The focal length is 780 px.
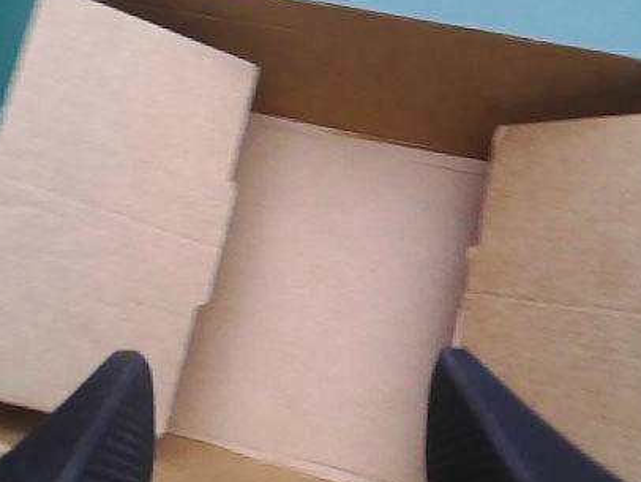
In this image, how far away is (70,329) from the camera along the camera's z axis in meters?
0.305

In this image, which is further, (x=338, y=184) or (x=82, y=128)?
(x=338, y=184)

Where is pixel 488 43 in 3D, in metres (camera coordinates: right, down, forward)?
(0.068, -0.080, 0.318)

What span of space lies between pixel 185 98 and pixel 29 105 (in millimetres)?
67

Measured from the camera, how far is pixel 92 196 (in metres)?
0.316

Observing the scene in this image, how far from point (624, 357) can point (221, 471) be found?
0.169 metres

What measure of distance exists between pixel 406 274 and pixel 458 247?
0.031 meters

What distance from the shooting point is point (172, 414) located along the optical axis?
398mm

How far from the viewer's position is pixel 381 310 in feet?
1.348

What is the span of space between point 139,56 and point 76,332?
122 mm

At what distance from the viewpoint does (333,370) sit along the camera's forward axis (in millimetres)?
403

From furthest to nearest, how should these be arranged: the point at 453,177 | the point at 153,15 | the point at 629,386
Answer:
1. the point at 453,177
2. the point at 153,15
3. the point at 629,386

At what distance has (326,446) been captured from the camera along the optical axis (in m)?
0.393

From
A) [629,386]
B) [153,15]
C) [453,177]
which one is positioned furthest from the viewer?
[453,177]

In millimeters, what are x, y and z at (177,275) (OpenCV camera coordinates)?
(-61, 15, 329)

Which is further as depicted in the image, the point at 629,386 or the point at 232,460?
the point at 232,460

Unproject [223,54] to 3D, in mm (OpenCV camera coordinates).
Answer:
(-45, -87, 358)

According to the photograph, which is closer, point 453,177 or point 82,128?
point 82,128

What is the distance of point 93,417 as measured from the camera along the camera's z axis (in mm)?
96

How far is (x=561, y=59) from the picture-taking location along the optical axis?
31.9cm

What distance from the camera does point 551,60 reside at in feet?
1.055

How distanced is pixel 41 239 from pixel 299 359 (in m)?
0.154

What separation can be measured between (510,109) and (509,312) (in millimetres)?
97
